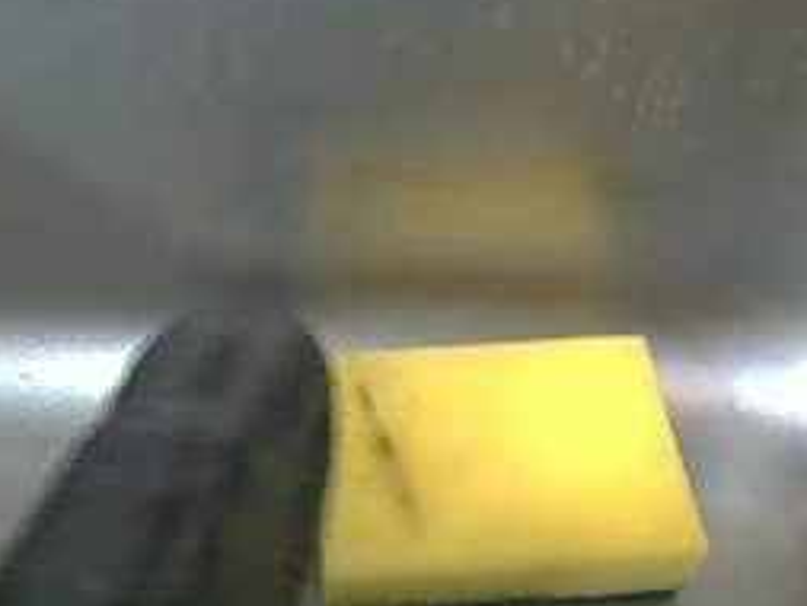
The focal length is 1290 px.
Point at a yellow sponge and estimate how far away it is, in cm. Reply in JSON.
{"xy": [505, 464], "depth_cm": 32.3}
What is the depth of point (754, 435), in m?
0.370
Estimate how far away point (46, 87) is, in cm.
28.7
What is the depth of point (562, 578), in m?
0.318
